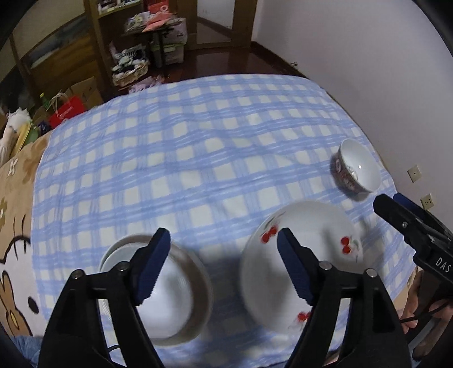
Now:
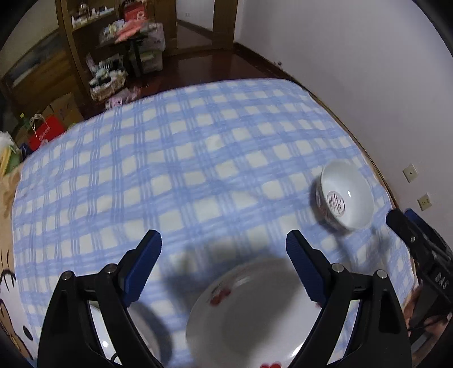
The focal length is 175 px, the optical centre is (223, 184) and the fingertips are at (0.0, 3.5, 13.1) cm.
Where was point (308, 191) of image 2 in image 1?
[329, 163]
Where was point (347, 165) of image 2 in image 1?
[359, 145]
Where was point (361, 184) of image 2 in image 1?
[371, 163]
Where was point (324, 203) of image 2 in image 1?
[344, 168]
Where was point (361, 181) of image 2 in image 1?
[372, 160]
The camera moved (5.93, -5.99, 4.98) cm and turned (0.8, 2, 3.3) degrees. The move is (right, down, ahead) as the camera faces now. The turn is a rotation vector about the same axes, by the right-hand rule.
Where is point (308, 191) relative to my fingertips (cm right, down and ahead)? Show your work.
In image 1: (329, 163)
Lens distortion: too large to triangulate
Depth by eye: about 25.1 cm
Right of the camera: about 13.3 cm
Down from the camera: about 1.1 cm
Offset = (right, down, depth) - fingertips = (13.3, 1.1, 25.1) - (0.0, 3.5, 13.1) = (13.3, -2.4, 12.0) cm
Would closing now pinch that exact spot? no
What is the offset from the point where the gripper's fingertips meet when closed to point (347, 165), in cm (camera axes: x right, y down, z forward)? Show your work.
In image 1: (359, 145)
Lens distortion: too large to triangulate
Depth by eye: about 22.8 cm
Right of the camera: about 19.8 cm
Down from the camera: about -3.0 cm
Offset = (right, down, depth) - fingertips = (19.8, -3.0, 22.8) - (0.0, 3.5, 13.1) = (19.8, -6.5, 9.7) cm
Would closing now pinch that exact spot? no
